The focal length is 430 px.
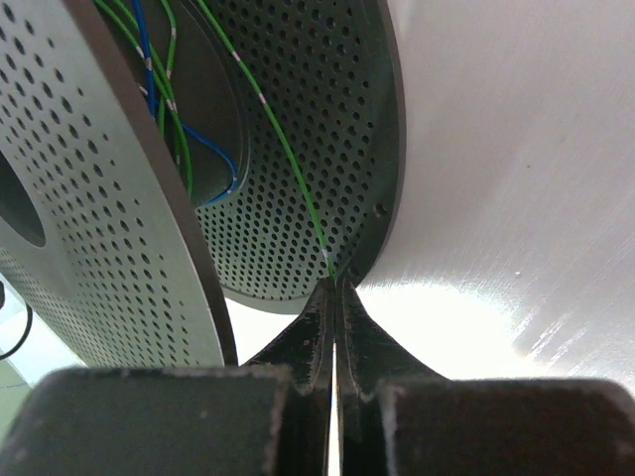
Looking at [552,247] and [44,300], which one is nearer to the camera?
[552,247]

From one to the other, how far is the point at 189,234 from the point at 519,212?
0.247 ft

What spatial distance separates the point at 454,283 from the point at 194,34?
10.9 cm

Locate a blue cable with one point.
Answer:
[143,45]

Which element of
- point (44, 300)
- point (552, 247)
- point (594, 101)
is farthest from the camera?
point (44, 300)

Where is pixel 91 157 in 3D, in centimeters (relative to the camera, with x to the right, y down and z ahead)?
(-4.3, -1.5, 8.3)

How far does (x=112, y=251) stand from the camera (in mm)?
103

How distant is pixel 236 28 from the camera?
0.412 feet

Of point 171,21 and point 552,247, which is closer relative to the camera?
point 552,247

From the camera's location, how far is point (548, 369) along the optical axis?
0.391 feet

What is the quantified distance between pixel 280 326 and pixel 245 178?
0.08 meters

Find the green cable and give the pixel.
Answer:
(288,152)

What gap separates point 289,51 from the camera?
0.388 feet

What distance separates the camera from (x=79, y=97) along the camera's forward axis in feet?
0.24

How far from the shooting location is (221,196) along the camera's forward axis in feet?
0.53

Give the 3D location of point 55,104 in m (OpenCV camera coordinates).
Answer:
(-0.047, -0.024, 0.079)

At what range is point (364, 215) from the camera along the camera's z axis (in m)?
0.13

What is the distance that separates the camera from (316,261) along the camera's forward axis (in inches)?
6.31

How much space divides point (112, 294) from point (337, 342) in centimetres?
6.7
